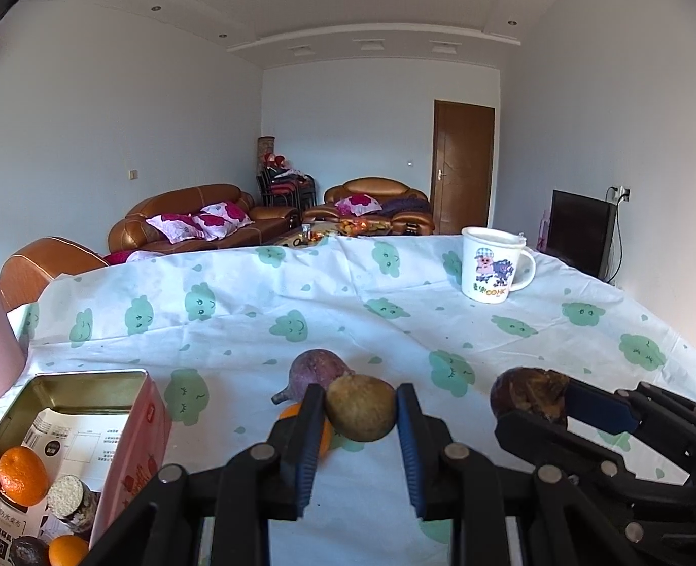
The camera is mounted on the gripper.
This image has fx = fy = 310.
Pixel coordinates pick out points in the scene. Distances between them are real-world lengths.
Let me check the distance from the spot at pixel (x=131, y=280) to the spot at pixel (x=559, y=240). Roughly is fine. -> 218 cm
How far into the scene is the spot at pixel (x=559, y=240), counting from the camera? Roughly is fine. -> 170 cm
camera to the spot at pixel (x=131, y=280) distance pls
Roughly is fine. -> 37 cm
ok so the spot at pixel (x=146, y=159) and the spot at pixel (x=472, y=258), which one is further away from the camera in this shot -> The spot at pixel (x=146, y=159)
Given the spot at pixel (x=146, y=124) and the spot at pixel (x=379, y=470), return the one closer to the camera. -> The spot at pixel (x=379, y=470)
